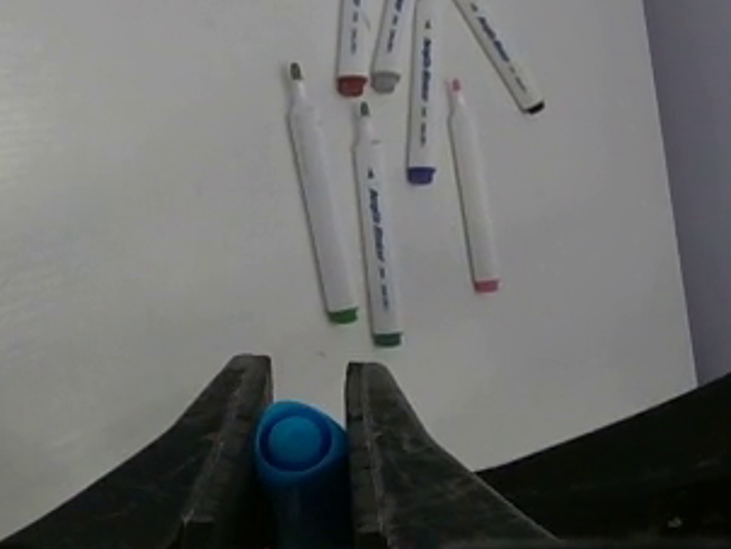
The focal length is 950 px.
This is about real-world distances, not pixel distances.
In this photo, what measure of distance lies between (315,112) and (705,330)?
476 millimetres

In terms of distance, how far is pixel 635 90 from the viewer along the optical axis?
0.666 meters

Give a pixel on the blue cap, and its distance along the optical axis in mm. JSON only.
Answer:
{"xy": [301, 492], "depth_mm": 122}

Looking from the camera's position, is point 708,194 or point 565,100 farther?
point 708,194

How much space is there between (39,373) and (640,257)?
46.5 cm

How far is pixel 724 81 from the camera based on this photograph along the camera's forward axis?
2.321ft

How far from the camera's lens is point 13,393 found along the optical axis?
293 mm

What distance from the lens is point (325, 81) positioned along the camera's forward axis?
0.415 metres

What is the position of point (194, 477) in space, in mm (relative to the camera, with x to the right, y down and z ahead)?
(-17, 20, 94)

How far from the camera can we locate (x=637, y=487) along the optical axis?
0.554 ft

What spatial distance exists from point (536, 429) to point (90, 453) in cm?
29.5

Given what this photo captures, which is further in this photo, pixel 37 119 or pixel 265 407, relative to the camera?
pixel 37 119

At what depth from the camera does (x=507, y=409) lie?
0.517 metres

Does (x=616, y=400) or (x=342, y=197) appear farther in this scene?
(x=616, y=400)

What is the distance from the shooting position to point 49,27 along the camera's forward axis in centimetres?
31.0

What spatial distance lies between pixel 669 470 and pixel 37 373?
0.678ft

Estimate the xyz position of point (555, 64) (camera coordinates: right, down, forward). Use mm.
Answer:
(115, -128, 578)

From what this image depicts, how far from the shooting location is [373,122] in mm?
437
